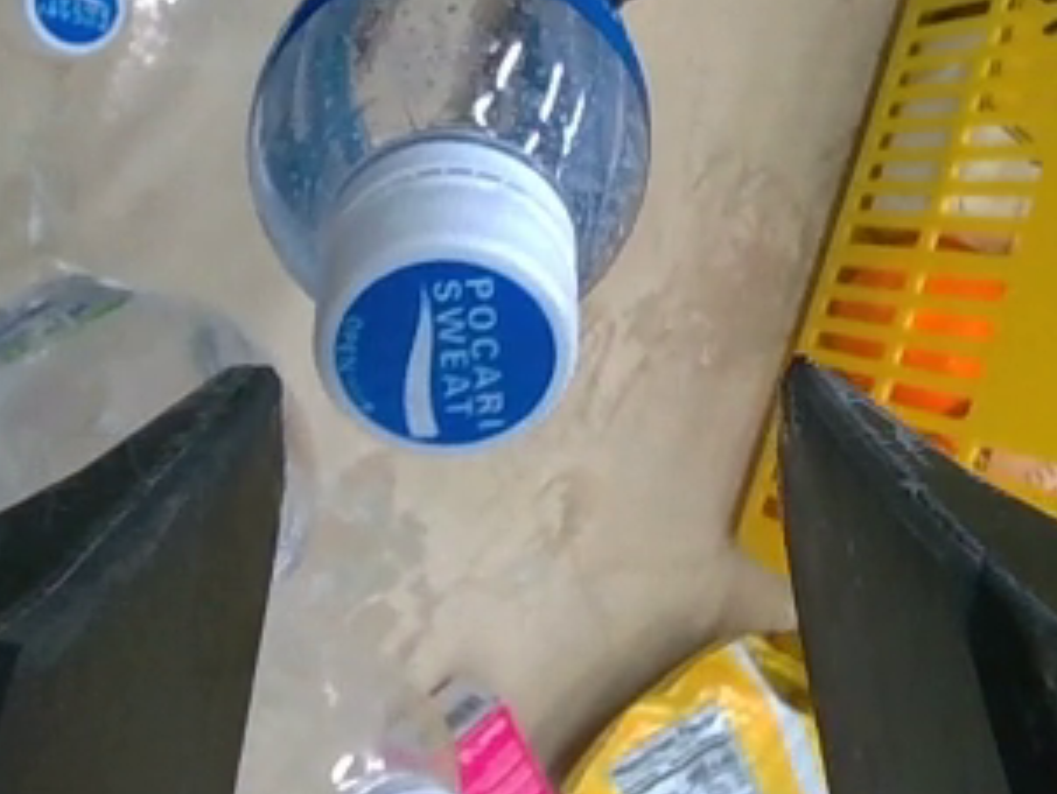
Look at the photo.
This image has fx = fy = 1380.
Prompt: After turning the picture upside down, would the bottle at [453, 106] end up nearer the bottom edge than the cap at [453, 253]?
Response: yes

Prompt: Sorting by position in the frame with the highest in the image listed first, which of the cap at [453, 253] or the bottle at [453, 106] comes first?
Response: the bottle

